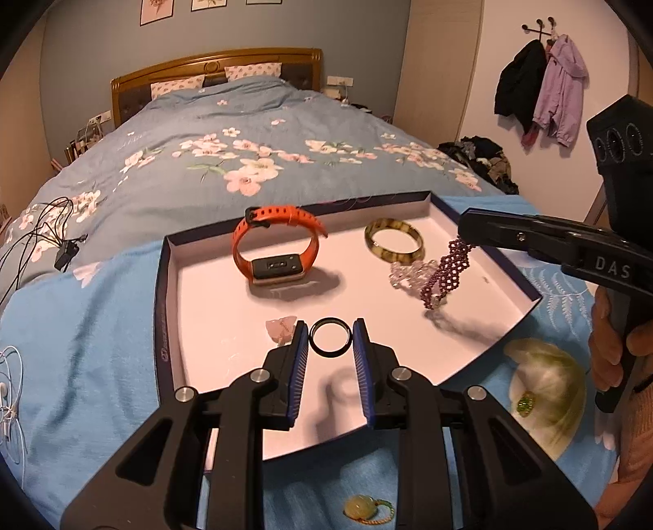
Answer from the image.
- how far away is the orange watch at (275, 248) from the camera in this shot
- Estimated at 0.228 metres.
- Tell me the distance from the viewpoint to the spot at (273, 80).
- About 1.423 metres from the camera.
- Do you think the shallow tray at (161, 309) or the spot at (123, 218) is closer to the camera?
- Going with the shallow tray at (161, 309).
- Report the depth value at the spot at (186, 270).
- Its depth is about 0.199 metres.
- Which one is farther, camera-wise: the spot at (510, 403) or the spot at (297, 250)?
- The spot at (297, 250) is farther.
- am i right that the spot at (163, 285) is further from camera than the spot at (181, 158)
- No.
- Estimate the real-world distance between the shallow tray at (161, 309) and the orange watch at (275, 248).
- Best guess: 0.117 metres.
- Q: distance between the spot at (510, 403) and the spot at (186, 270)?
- Around 0.291 metres, point to point.
